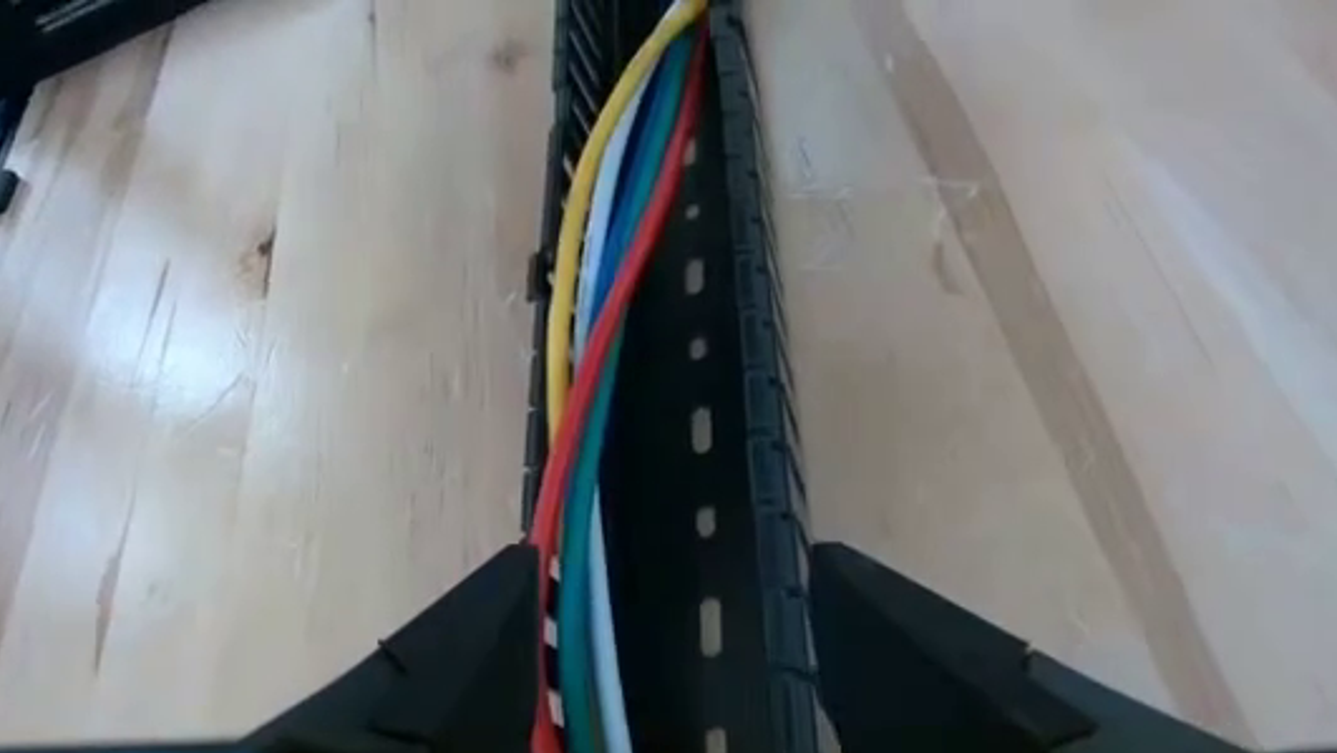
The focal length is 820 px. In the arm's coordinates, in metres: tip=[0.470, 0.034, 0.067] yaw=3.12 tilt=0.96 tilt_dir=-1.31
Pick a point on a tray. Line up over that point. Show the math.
Tray: pixel (733, 479)
Spot straight below the gripper: (797, 717)
Gap right in the picture ≈ -0.007 m
Gap up in the picture ≈ 0.052 m
Picture right, in the arm's axes = (cos(yaw), sin(yaw)) = (cos(3.12), sin(3.12)) = (-1.000, 0.022)
Picture up, in the arm's axes = (-sin(yaw), cos(yaw)) = (-0.022, -1.000)
Move = gap right × picture right + gap up × picture up = -0.007 × (-1.000, 0.022) + 0.052 × (-0.022, -1.000) = (0.006, -0.052) m
Target = tip + move = (0.470, 0.034) + (0.006, -0.052) = (0.476, -0.018) m
Length of the move = √(0.006² + (-0.052)²) = 0.052 m
Lined up before moving (within 0.02 m)? 0.052 ≥ 0.02, so no
